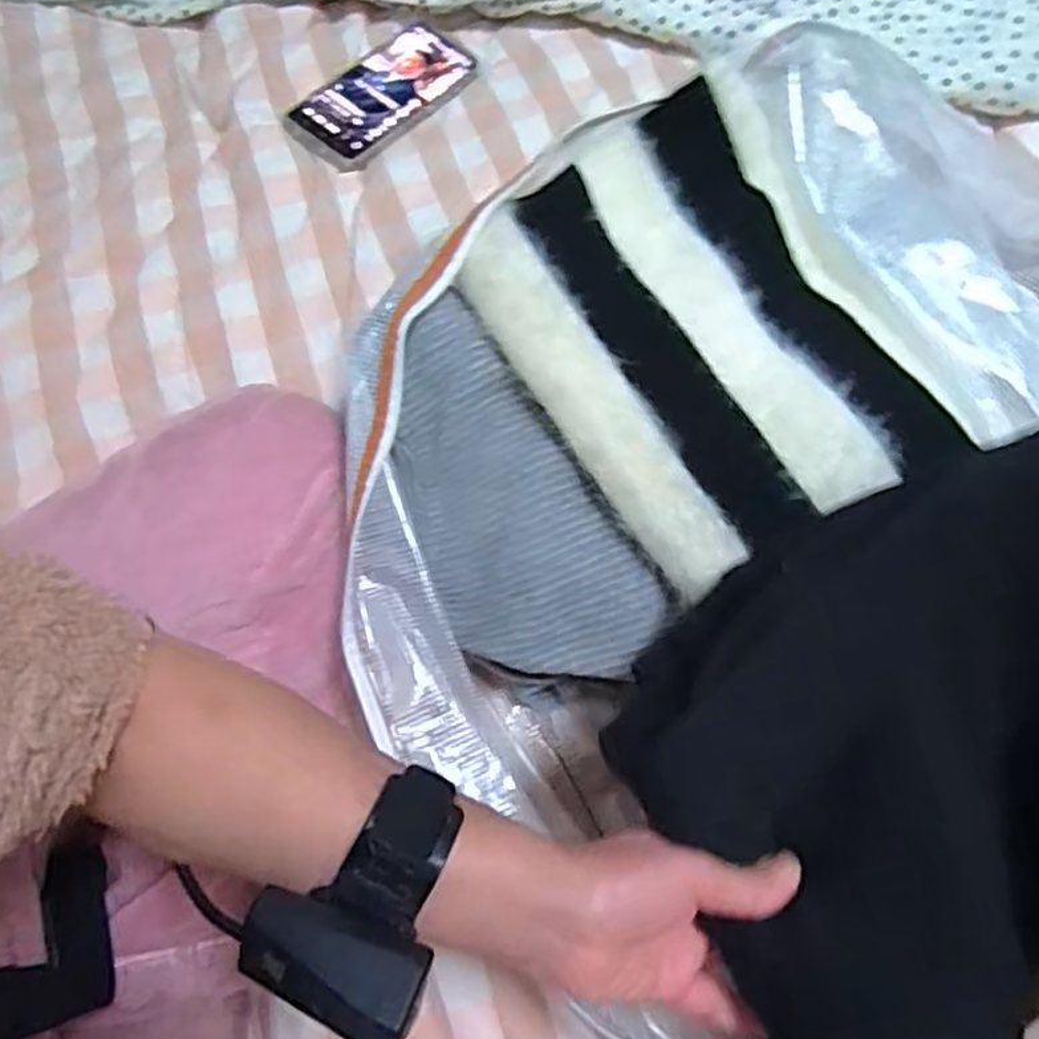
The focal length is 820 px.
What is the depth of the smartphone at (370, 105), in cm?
68.4
